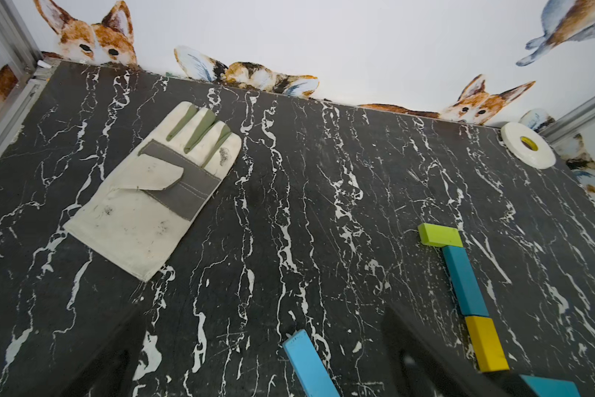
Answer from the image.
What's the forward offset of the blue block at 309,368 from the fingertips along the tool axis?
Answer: 8.6 cm
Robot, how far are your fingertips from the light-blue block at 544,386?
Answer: 44.6 cm
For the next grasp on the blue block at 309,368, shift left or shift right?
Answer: right
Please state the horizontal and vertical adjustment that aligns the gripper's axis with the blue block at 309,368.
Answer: right by 4.9 cm and down by 20.2 cm
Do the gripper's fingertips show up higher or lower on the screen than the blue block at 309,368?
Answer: higher
